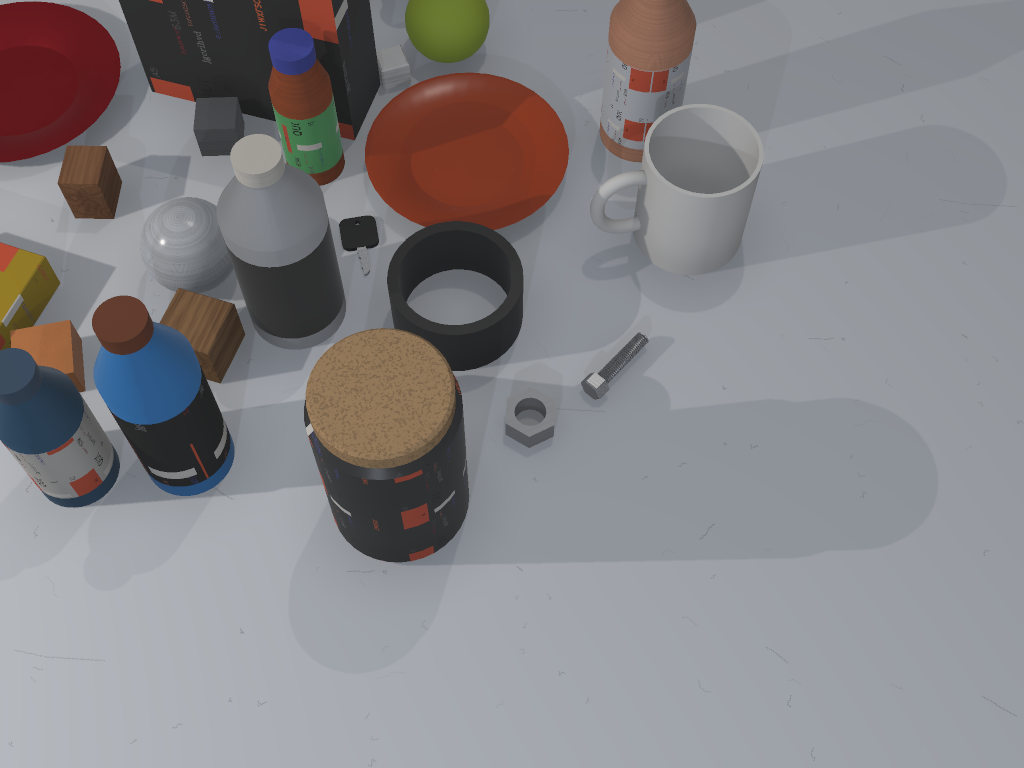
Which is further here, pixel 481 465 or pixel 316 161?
pixel 316 161

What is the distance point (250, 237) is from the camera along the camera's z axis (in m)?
0.764

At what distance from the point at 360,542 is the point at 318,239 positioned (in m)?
0.190

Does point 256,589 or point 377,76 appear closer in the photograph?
point 256,589

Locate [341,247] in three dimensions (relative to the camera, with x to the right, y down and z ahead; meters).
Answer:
(-0.123, -0.099, 0.912)

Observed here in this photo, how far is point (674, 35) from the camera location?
2.772ft

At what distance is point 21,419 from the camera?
722mm

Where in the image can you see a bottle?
(160, 398)

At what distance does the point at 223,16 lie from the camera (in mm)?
880

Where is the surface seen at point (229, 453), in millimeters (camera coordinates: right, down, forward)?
(-183, 45, 819)

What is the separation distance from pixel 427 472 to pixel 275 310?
7.83 inches

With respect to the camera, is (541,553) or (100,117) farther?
(100,117)

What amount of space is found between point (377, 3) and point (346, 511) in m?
0.481

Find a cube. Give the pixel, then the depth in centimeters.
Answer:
(218, 125), 92.7 centimeters

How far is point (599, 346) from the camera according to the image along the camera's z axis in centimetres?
87.2

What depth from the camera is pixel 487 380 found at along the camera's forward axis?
0.859m

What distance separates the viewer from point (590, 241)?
36.02 inches

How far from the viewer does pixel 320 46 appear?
0.877m

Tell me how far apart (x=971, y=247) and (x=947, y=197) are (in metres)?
0.046
